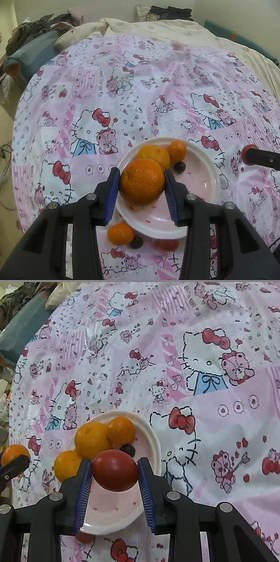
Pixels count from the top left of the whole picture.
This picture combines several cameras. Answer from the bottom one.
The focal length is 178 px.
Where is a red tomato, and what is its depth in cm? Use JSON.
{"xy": [115, 470], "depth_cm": 10.9}
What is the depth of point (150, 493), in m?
0.08
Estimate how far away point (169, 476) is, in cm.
20.8
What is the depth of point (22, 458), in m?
0.19
